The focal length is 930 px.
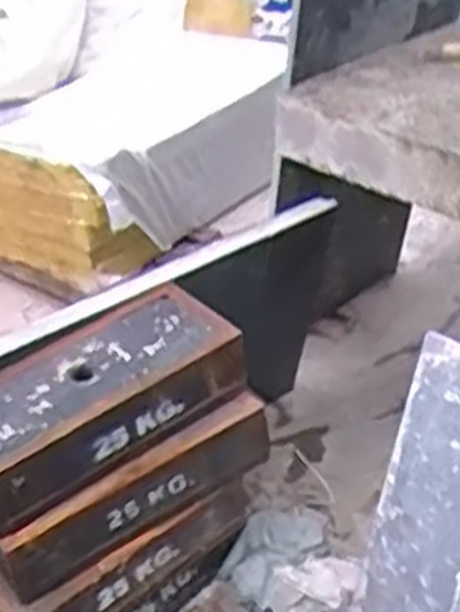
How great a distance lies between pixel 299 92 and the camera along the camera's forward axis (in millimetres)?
1832

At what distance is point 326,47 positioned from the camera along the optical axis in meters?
1.82

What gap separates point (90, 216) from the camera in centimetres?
248.3

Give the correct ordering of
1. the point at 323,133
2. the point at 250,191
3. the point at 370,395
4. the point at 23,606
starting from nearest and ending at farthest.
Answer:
1. the point at 23,606
2. the point at 323,133
3. the point at 370,395
4. the point at 250,191

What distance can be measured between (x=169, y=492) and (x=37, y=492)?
0.23 metres

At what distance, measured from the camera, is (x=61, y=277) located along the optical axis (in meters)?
2.69

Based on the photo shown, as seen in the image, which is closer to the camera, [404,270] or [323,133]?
[323,133]

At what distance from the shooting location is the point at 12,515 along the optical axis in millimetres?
1418

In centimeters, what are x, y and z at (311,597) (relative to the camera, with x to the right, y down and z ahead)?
(15.5, 55.5, 171.9)

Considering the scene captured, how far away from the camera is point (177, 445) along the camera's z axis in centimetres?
152.8

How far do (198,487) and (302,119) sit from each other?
72.7 centimetres

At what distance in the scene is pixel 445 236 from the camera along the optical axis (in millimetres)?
2679

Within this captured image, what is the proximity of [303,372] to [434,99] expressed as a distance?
0.75m

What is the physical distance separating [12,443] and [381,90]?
0.98 m

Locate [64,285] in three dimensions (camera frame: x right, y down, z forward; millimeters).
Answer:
(-475, -56, 2716)

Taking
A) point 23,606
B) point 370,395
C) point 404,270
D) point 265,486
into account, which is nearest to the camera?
point 23,606

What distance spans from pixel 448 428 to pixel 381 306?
1017 mm

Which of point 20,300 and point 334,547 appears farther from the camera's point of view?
point 20,300

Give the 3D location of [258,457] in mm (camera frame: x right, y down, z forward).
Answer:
(51, 273, 1652)

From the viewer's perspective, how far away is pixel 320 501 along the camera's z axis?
1933mm

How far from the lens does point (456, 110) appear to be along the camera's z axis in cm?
170.2

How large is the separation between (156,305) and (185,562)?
18.12 inches

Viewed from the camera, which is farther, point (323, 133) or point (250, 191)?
point (250, 191)
